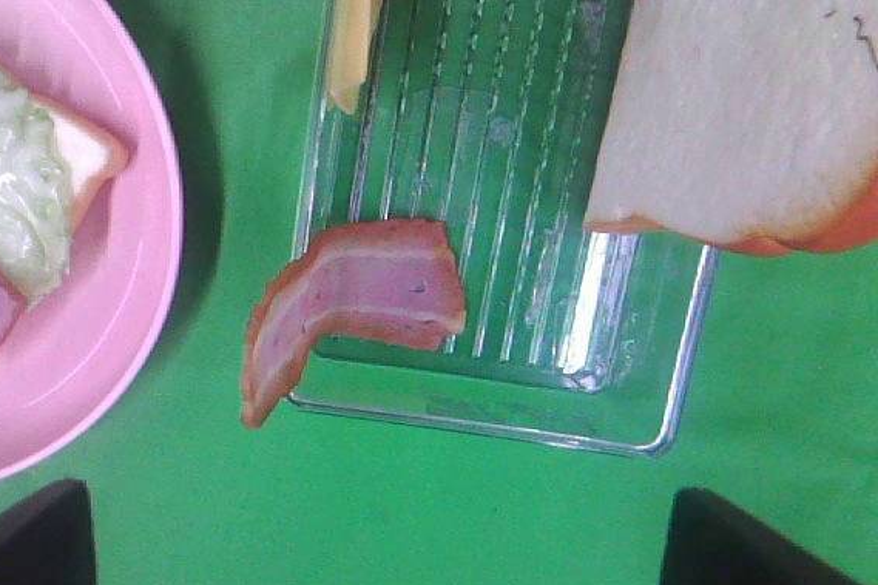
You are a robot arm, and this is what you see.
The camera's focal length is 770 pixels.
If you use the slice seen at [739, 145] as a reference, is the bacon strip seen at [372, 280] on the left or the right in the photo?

left

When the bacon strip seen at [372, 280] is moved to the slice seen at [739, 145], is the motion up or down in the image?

up

